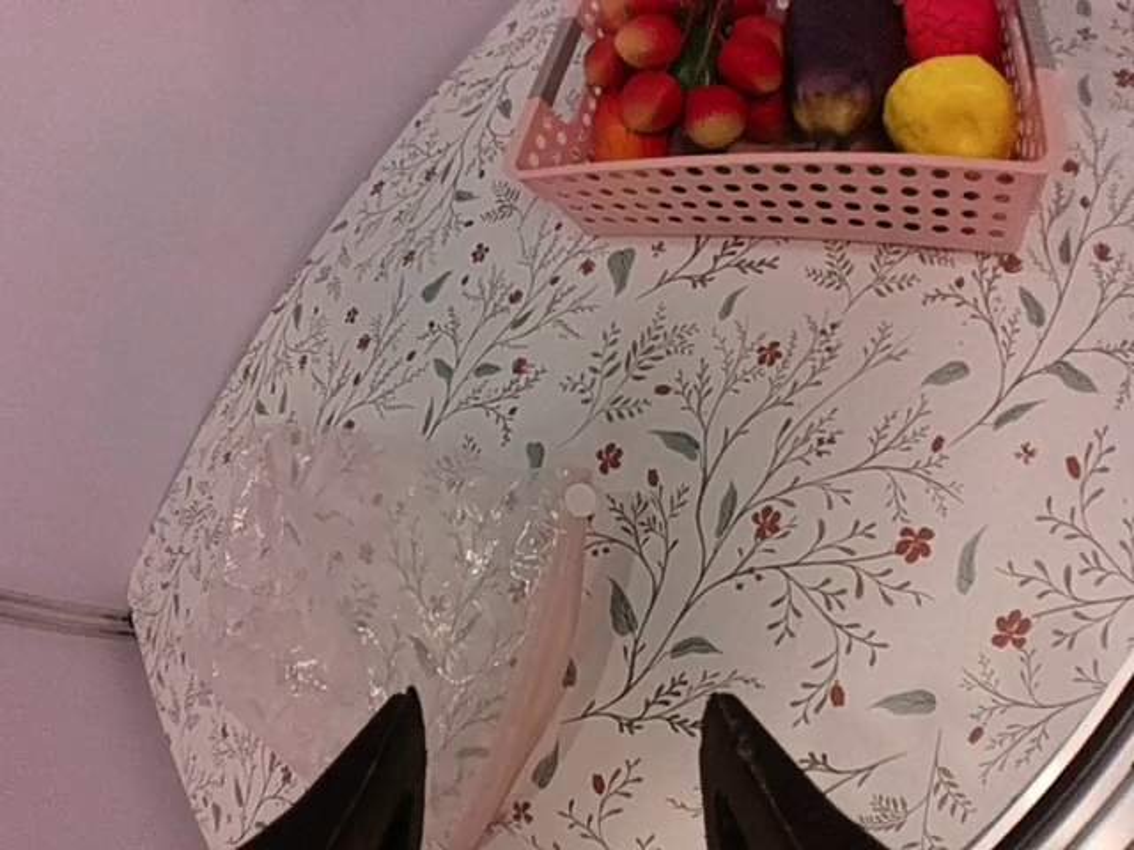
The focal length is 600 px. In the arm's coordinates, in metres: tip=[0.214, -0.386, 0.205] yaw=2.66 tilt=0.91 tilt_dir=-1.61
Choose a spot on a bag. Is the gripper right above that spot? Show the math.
Bag: at (374, 604)
Spot straight below the gripper: (770, 653)
Error right in the picture ≈ -0.265 m
Error up in the picture ≈ 0.030 m
Picture right, in the arm's axes = (cos(yaw), sin(yaw)) = (cos(2.66), sin(2.66)) = (-0.886, 0.463)
Picture up, in the arm's axes = (-sin(yaw), cos(yaw)) = (-0.463, -0.886)
Move = error right × picture right + error up × picture up = -0.265 × (-0.886, 0.463) + 0.030 × (-0.463, -0.886) = (0.221, -0.149) m
New position = tip + move = (0.214, -0.386) + (0.221, -0.149) = (0.435, -0.535) m
Distance to move = √(0.221² + (-0.149)²) = 0.267 m
Lined up (within 0.02 m)? 0.267 ≥ 0.02, so no
